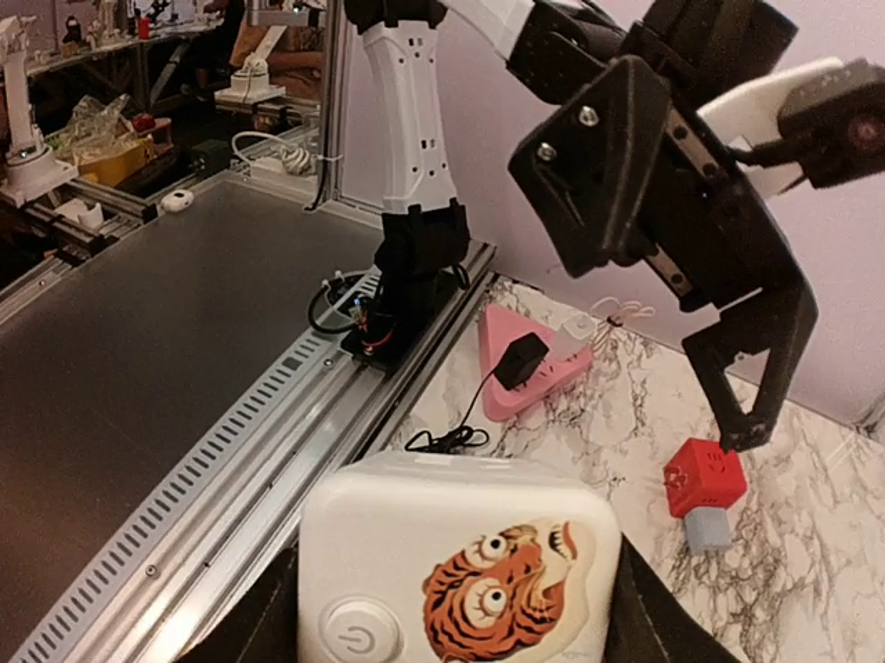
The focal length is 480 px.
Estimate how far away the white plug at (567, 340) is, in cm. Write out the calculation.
Actual span ≈ 6.0 cm
Edges: (550, 355), (594, 320)
Span in the image = √((594 - 550)² + (355 - 320)²) = 56 px
Depth = focal length · actual span / span in the image = 480 · 6.0 / 56 = 51.4 cm
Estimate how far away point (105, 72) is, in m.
2.400
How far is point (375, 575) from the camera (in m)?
0.071
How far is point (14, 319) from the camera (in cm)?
46.4
